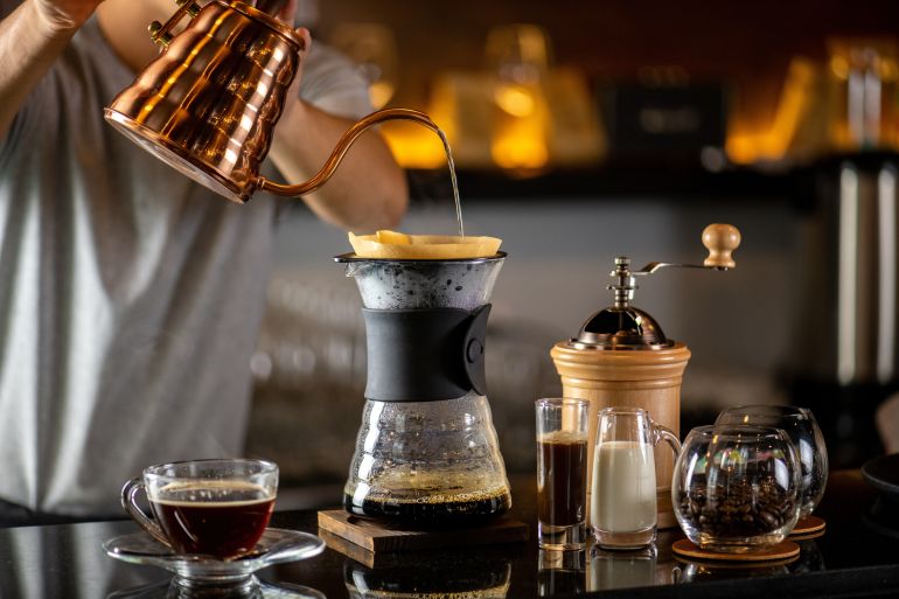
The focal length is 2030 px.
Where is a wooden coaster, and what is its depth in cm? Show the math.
Pixel: (417, 537)
Edge pixels: (319, 528), (527, 537)
Size in pixels = √((527 - 319)² + (537 - 528)²) = 208 px
Physical size ≈ 15.8 cm
Distance = focal length × physical size / size in pixels = 2030 × 15.8 / 208 = 154.2 cm
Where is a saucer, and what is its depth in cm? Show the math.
Pixel: (210, 565)
Edge pixels: (110, 556), (322, 549)
Size in pixels = √((322 - 110)² + (556 - 549)²) = 212 px
Physical size ≈ 15.0 cm
Distance = focal length × physical size / size in pixels = 2030 × 15.0 / 212 = 143.6 cm
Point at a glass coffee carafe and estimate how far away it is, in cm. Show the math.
Pixel: (425, 395)
Edge pixels: (423, 262), (430, 523)
Size in pixels = √((430 - 423)² + (523 - 262)²) = 261 px
Physical size ≈ 20.0 cm
Distance = focal length × physical size / size in pixels = 2030 × 20.0 / 261 = 155.6 cm
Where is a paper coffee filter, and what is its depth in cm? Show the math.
Pixel: (423, 246)
Edge pixels: (350, 244), (499, 248)
Size in pixels = √((499 - 350)² + (248 - 244)²) = 149 px
Physical size ≈ 11.3 cm
Distance = focal length × physical size / size in pixels = 2030 × 11.3 / 149 = 154.0 cm
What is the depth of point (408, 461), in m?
1.543
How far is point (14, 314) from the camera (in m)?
2.081
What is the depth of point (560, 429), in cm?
152.7
